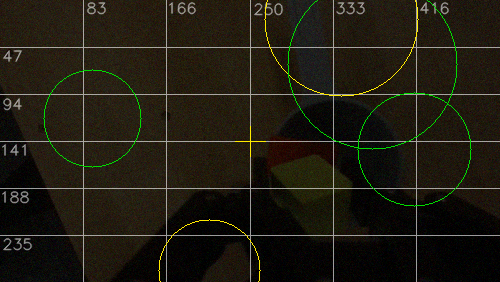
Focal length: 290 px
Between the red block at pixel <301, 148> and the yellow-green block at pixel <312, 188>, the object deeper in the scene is the red block.
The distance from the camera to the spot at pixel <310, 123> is 9.1 inches.
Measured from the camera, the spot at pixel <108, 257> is 11.4 inches away.
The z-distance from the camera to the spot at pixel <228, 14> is 9.7 inches.
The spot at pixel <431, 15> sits 8.8 inches from the camera.
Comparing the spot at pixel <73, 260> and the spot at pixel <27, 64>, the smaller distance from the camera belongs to the spot at pixel <27, 64>.
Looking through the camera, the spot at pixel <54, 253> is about 43.8 inches away.
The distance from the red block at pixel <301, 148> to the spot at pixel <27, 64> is 11.1 inches.
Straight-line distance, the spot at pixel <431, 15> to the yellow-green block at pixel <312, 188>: 7.3 inches.
